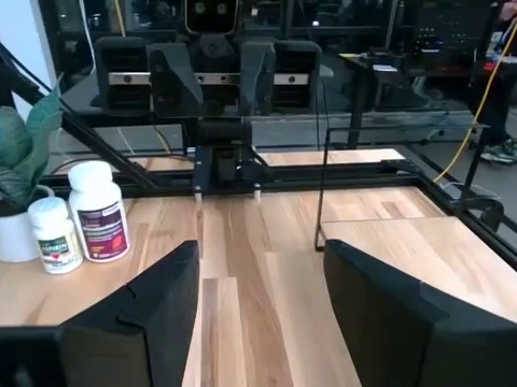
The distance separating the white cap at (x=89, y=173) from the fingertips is 379mm.
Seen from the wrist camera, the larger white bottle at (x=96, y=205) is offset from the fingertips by 183mm left.
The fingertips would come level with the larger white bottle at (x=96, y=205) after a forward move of 306mm.
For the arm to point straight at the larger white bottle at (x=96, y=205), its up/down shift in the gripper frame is 110mm down.
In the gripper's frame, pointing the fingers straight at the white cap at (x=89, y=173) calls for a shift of 191mm left and 72mm down.
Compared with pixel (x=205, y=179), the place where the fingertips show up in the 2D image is lower.
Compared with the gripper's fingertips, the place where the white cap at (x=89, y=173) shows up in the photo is higher.
